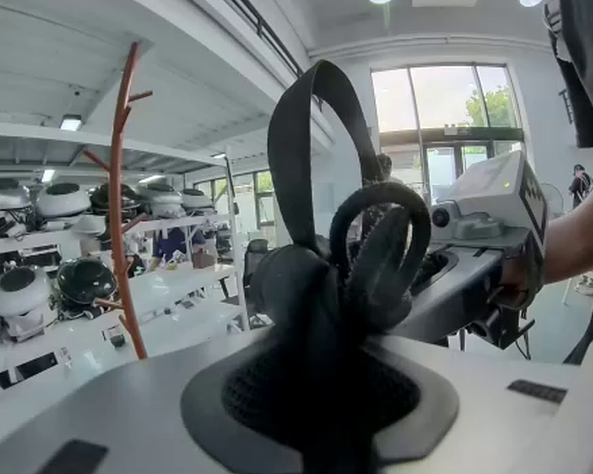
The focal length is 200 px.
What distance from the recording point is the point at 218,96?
2.624m

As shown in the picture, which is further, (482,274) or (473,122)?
(473,122)

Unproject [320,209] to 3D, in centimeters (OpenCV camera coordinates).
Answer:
(65.1, -73.1, 544.3)

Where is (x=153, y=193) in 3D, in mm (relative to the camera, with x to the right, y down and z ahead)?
(-1112, -323, 1417)

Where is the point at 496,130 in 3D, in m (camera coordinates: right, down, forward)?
(5.205, -2.813, 3.528)

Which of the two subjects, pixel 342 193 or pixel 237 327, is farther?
pixel 342 193

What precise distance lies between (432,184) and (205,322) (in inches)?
225.60

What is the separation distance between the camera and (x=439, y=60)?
3.375 m

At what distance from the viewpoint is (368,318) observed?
90 mm

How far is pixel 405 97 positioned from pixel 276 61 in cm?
392.7

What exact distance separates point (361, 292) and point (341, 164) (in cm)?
539.7

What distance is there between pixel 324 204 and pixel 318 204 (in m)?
0.184

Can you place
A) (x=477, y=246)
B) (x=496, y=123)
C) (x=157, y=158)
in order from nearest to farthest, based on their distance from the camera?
(x=477, y=246)
(x=157, y=158)
(x=496, y=123)

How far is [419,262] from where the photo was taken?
87 mm

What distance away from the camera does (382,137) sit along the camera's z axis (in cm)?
473.7

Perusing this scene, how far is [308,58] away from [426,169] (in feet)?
14.280

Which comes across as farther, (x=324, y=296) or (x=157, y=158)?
(x=157, y=158)

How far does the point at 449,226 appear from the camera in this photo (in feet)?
0.531

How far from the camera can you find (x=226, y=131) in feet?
12.692

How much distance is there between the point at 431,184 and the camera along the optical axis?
15.273 feet

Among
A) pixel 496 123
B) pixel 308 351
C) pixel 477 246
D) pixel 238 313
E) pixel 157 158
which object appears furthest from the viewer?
pixel 496 123

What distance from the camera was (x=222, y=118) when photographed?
132.26 inches

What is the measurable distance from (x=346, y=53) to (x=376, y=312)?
20.026 feet
